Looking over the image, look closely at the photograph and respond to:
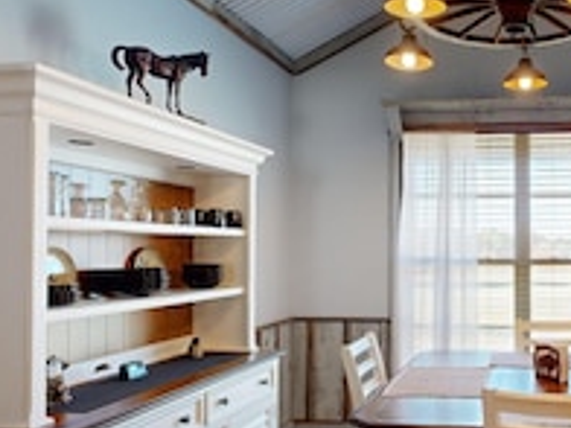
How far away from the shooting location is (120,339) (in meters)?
3.41

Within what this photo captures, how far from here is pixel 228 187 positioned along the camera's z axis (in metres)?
3.87

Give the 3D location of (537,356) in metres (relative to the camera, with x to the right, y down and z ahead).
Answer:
(1.04, 0.59, 2.70)

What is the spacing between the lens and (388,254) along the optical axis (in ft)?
16.6

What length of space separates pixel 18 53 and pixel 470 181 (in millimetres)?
3015

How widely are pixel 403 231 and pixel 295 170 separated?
93cm

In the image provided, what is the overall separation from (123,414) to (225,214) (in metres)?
1.42

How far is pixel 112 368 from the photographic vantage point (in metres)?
3.26

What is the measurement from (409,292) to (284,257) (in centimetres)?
94

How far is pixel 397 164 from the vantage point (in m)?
5.04

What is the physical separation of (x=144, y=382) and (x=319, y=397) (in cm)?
241

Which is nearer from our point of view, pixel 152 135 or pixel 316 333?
pixel 152 135

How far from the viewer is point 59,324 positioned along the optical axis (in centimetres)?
304

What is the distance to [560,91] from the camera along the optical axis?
466 cm

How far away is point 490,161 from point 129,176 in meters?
2.55

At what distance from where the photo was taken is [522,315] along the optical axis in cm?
473

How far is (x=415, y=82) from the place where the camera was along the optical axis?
16.5ft

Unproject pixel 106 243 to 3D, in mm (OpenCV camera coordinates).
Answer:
(-696, 132, 3325)

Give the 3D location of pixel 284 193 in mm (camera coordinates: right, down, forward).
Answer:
(65, -140, 5257)

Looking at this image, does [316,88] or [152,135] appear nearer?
[152,135]
